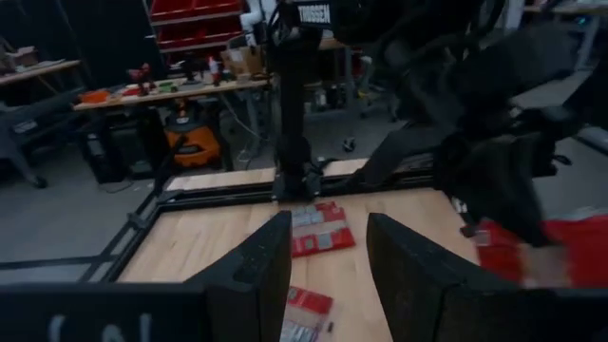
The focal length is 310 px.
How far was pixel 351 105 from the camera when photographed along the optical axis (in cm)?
365.7

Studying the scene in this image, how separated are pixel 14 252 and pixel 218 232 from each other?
2.387m

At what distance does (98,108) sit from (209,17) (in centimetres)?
199.1

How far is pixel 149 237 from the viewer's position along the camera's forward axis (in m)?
0.729

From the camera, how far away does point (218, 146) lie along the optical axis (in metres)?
3.000

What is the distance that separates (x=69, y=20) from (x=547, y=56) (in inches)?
194.61

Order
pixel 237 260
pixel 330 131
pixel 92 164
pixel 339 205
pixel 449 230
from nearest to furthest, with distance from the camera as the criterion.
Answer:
pixel 237 260 < pixel 449 230 < pixel 339 205 < pixel 92 164 < pixel 330 131

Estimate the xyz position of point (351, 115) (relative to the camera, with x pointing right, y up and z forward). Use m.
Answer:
(0.575, 0.740, 3.876)

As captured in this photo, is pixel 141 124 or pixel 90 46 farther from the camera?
pixel 90 46

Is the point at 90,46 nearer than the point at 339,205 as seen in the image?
No

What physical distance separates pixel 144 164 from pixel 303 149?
273.2 centimetres

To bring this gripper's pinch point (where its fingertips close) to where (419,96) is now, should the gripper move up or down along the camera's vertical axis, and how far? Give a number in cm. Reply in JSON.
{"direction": "up", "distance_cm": 8.4}

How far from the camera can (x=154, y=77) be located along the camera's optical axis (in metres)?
3.498

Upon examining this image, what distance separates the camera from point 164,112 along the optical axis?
3.101m

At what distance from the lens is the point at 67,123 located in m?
3.425

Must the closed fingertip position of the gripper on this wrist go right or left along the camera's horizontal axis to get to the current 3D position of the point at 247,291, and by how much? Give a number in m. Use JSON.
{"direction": "left", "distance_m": 0.021}

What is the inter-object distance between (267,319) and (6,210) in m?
3.756

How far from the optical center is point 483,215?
23.9 cm

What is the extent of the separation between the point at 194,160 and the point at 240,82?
876 mm

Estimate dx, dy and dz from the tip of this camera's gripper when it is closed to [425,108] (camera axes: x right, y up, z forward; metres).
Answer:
(0.088, 0.073, 0.142)

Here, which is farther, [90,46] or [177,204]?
[90,46]

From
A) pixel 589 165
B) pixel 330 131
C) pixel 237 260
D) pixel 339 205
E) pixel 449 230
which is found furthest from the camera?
pixel 330 131

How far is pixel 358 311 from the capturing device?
49.4 centimetres

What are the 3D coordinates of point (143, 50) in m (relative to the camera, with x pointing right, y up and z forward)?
(-2.159, 1.641, 4.054)

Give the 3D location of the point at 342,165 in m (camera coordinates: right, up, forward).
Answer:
(0.109, 0.026, 0.929)

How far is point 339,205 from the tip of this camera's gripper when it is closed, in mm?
659

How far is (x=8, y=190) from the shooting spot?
10.084 ft
